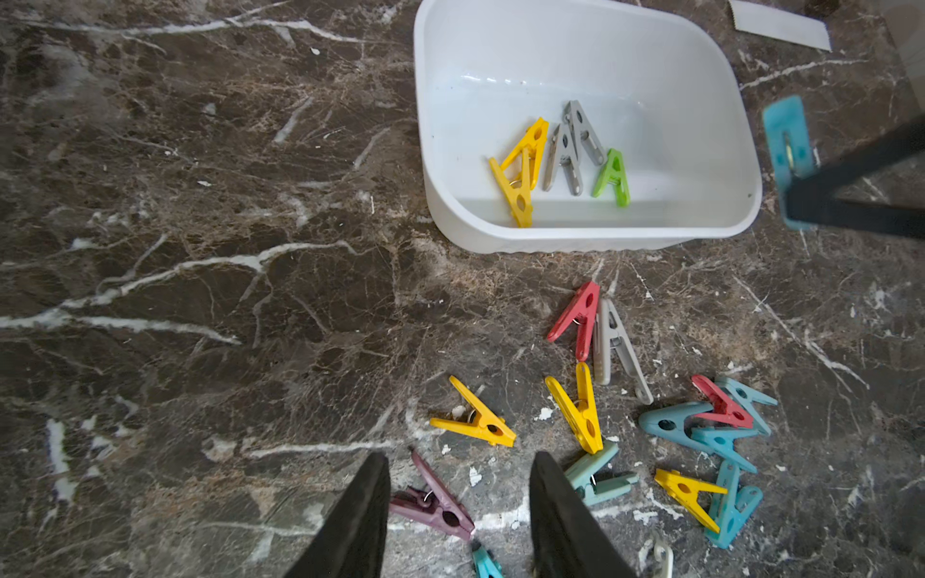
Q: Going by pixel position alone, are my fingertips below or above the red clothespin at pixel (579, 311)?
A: Below.
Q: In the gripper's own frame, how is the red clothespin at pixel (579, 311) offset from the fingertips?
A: Right by 8.9cm, then down by 3.3cm, then forward by 14.2cm.
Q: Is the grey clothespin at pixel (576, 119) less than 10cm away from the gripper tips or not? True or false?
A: False.
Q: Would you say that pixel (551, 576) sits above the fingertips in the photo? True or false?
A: False.
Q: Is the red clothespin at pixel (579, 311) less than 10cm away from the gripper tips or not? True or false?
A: False.
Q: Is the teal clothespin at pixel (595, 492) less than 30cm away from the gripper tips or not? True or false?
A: True.
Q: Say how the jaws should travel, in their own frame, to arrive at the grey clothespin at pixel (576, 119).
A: Right by 9.8cm, then up by 8.4cm, then forward by 23.5cm.
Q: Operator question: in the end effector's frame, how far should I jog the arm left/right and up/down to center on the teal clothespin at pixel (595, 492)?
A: Right by 9.1cm, then down by 12.2cm.
